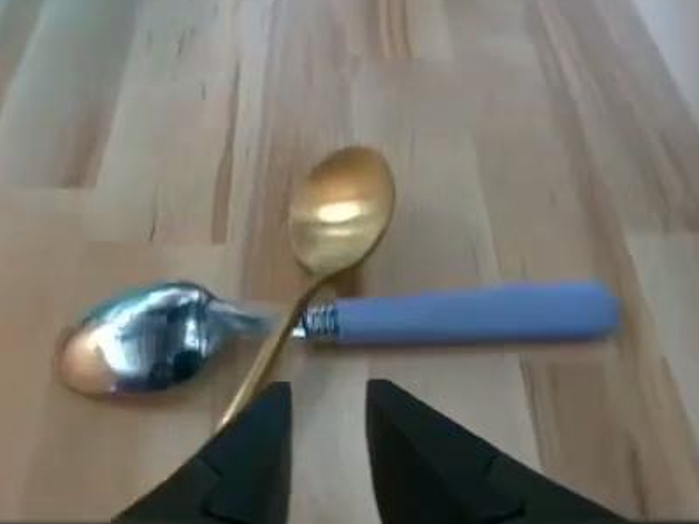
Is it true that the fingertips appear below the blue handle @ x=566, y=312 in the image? Yes.
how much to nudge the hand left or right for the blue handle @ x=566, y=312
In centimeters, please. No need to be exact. 7 cm right or so.
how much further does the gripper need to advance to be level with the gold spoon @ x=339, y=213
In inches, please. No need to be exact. I'd say 3 in.
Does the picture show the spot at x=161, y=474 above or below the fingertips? In the picture, the spot at x=161, y=474 is below the fingertips.
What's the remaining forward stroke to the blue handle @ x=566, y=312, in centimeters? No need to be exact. Estimated 6 cm.
